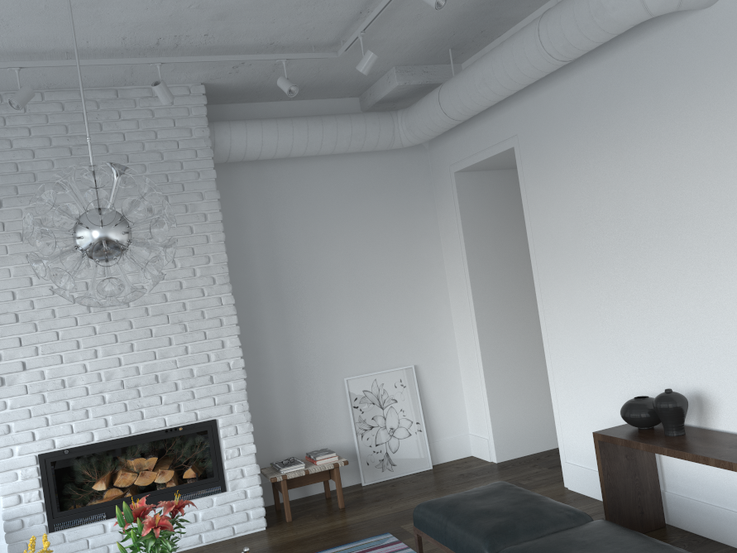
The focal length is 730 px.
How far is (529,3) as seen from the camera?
4.64 m

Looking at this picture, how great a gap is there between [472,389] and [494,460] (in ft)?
2.02

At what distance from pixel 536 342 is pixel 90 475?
367 cm

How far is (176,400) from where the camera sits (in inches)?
199

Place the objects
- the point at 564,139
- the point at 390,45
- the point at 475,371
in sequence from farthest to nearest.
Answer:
1. the point at 475,371
2. the point at 390,45
3. the point at 564,139

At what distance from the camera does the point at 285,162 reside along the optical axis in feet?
19.8

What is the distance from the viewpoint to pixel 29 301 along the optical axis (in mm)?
4768

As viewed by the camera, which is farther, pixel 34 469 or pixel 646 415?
pixel 34 469

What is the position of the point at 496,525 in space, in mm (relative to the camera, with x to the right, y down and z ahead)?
(577, 1119, 3299)

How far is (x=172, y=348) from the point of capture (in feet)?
16.6

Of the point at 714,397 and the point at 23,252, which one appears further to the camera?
the point at 23,252

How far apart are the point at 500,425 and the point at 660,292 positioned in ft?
7.92

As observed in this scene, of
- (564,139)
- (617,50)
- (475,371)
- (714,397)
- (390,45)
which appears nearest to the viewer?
(714,397)

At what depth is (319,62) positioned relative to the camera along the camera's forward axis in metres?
5.19

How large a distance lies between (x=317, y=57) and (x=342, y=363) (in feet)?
8.25

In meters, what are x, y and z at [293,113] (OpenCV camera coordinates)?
(-0.63, -1.35, 6.09)

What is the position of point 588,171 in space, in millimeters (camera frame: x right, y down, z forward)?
(1349, -641, 4509)

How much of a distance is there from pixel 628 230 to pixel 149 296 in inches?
123

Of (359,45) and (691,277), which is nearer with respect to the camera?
(691,277)

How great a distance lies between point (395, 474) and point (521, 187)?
8.50 feet

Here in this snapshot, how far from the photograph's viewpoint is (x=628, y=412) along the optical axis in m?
3.99

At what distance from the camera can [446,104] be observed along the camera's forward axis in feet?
17.0

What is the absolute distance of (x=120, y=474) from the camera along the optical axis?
4.91 meters
